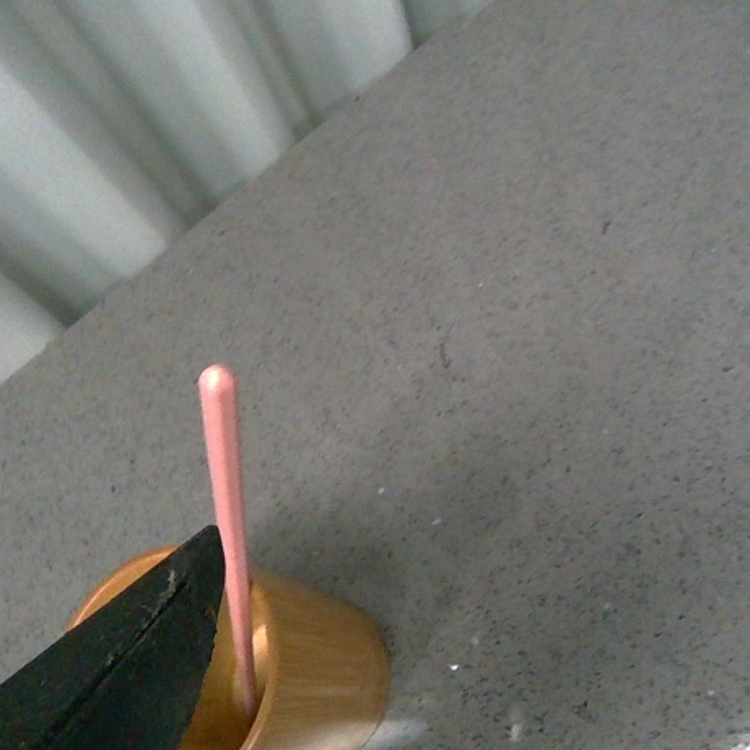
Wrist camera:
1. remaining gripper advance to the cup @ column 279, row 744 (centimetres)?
Around 4.8 cm forward.
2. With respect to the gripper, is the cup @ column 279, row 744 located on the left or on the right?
My answer: left.
